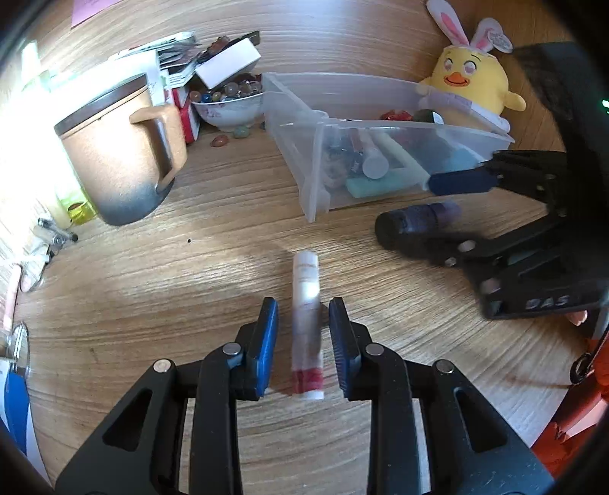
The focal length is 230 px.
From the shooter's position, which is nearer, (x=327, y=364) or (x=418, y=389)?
(x=418, y=389)

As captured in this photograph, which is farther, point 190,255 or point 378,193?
point 378,193

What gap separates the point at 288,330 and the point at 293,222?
8.0 cm

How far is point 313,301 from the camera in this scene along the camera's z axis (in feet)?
0.398

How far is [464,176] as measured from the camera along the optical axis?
13.7 cm

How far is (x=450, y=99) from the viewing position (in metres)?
0.242

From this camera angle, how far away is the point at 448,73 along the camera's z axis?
24.7 cm

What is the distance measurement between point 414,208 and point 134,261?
213mm

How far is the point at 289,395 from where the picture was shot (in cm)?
10.0

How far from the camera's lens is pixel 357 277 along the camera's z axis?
0.472 ft

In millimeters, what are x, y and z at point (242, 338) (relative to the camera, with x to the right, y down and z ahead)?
(-25, 37, 86)

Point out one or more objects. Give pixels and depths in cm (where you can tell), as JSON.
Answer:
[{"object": "bottle", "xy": [415, 223], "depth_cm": 14.6}, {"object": "yellow plush chick", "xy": [471, 81], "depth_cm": 21.9}, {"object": "brown mug", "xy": [117, 151], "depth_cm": 11.4}, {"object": "bin", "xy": [296, 114], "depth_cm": 13.5}, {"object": "wooden table", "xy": [152, 286], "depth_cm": 13.3}, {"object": "red band", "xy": [308, 380]}]

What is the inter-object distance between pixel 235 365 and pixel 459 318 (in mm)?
137

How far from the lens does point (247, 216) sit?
17.3cm

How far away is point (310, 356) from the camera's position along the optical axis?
0.104m

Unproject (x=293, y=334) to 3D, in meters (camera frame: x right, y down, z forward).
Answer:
(-0.006, 0.045, 0.114)

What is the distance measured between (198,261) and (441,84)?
424 mm
